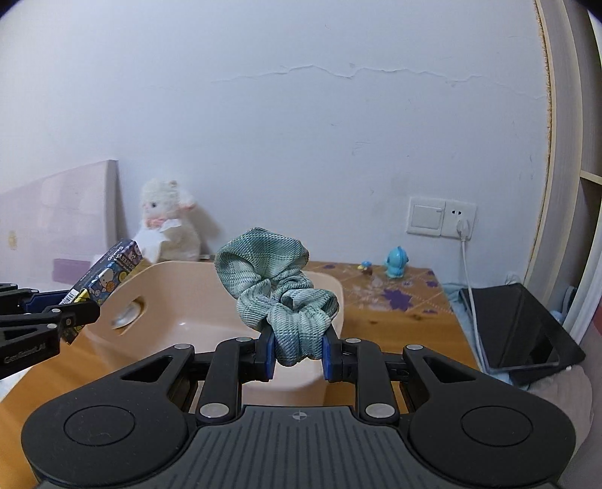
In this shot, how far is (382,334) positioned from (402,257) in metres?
0.217

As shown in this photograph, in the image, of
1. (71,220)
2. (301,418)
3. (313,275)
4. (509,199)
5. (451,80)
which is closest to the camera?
(301,418)

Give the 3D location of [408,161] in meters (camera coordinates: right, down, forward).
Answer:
(0.246, -0.228, 0.559)

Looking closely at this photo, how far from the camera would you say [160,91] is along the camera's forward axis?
0.564 meters

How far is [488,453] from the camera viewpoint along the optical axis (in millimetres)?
36

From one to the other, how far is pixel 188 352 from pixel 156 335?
38.2 centimetres

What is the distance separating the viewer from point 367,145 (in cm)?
56.1

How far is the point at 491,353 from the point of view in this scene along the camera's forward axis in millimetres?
411

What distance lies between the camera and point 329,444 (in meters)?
0.048

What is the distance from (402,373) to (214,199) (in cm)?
66.2

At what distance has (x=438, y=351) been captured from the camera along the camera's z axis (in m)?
0.388

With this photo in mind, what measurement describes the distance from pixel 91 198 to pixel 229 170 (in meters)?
0.442

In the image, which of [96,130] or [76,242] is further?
[76,242]

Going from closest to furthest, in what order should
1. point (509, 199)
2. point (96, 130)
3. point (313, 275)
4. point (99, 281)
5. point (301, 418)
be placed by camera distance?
1. point (301, 418)
2. point (99, 281)
3. point (313, 275)
4. point (509, 199)
5. point (96, 130)

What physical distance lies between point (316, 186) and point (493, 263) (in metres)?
0.505

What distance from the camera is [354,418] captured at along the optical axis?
0.055 m

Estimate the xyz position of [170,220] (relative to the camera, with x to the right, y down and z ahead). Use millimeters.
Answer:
(-289, -101, 593)

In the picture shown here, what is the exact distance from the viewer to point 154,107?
58.4 cm

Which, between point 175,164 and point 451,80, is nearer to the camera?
point 451,80

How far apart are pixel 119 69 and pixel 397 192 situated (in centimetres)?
84.1

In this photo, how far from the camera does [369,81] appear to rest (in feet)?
1.637

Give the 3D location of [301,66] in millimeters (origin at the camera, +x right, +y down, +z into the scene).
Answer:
(10, -435, 505)

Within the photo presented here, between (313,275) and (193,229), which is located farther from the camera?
(193,229)
